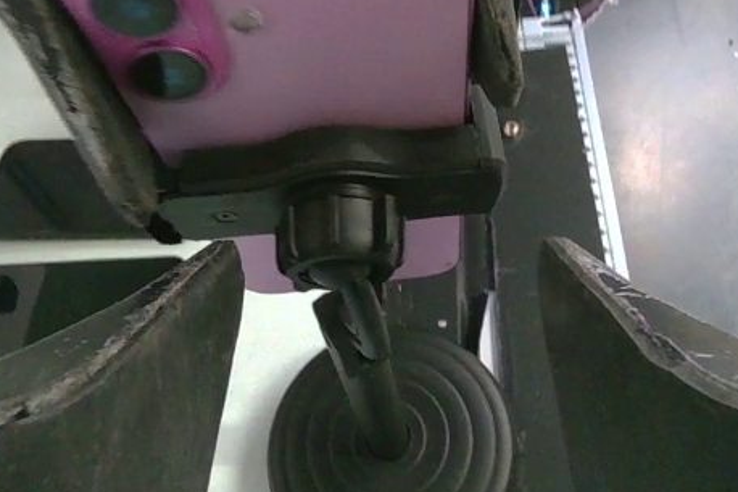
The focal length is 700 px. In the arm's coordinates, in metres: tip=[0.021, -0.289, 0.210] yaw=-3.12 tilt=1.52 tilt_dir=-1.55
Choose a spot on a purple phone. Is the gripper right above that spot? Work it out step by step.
Purple phone: at (266, 0)
Where the gripper would land: (382, 250)
Offset right in the image ≈ -0.014 m
Offset up in the image ≈ 0.018 m
Image right, in the arm's axes = (cos(yaw), sin(yaw)) = (cos(-3.12), sin(-3.12)) = (-1.000, -0.022)
Image up, in the arm's axes = (-sin(yaw), cos(yaw)) = (0.022, -1.000)
Move = offset right × image right + offset up × image up = -0.014 × (-1.000, -0.022) + 0.018 × (0.022, -1.000) = (0.014, -0.018) m
Goal = tip + move = (0.021, -0.289) + (0.014, -0.018) = (0.035, -0.307) m
Distance to move = √(0.014² + (-0.018)²) = 0.023 m
Lined up (within 0.02 m)? 0.023 ≥ 0.02, so no
